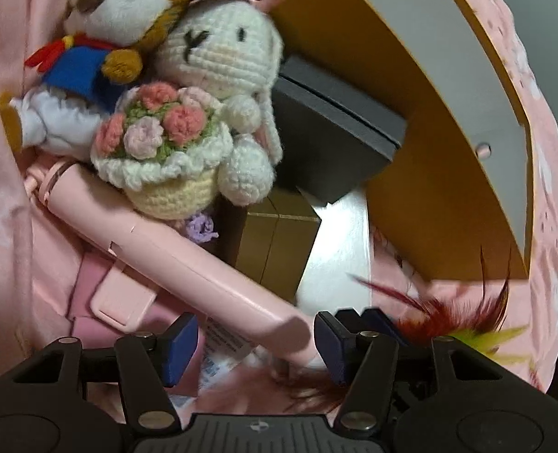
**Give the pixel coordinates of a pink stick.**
(183, 262)

